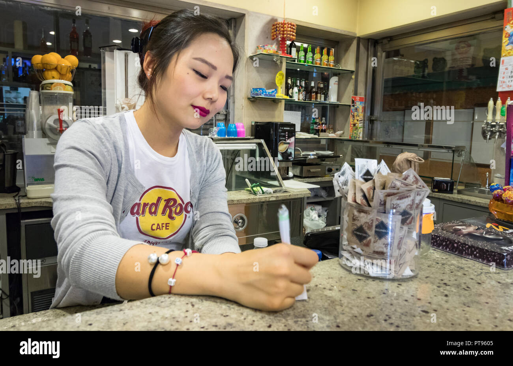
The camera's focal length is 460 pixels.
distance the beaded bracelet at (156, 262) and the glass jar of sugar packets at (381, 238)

approximately 12.7 inches

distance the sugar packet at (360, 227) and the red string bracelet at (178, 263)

approximately 10.8 inches

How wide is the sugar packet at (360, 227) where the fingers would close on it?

approximately 1.6 inches

